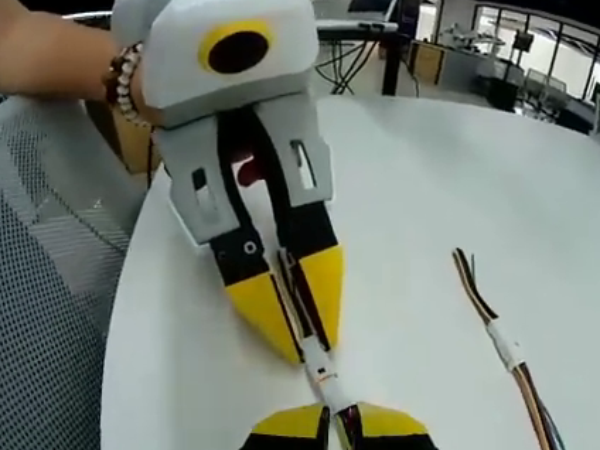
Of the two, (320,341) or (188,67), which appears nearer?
(188,67)

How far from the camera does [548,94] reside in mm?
3285

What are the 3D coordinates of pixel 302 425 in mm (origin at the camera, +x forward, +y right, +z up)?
(84, -1, -66)

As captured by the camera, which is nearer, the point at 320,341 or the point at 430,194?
the point at 320,341

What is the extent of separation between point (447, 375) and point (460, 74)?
5021mm

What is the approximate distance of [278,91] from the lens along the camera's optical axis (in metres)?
0.138

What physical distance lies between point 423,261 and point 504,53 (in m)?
5.574

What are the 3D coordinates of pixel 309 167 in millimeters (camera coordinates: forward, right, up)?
(148, 4, 29)

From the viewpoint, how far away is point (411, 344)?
0.147 meters

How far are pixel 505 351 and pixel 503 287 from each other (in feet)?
0.186

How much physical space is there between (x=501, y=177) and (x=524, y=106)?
5057mm

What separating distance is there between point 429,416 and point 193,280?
16.6 centimetres

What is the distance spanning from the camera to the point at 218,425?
4.64 inches

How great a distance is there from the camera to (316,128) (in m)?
0.150

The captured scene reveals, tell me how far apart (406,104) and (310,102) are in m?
0.455

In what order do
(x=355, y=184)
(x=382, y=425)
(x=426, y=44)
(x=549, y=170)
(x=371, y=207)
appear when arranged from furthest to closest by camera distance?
1. (x=426, y=44)
2. (x=549, y=170)
3. (x=355, y=184)
4. (x=371, y=207)
5. (x=382, y=425)

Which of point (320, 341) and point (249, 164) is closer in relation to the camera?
point (320, 341)

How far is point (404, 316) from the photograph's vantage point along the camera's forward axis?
0.533 ft

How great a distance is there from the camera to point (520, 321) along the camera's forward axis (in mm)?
150

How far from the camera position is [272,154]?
0.489 ft

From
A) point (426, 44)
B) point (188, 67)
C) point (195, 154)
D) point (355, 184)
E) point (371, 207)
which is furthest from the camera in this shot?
point (426, 44)

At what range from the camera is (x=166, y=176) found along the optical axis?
0.313 meters

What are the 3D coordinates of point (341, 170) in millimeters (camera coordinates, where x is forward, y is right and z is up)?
(298, 41, 56)
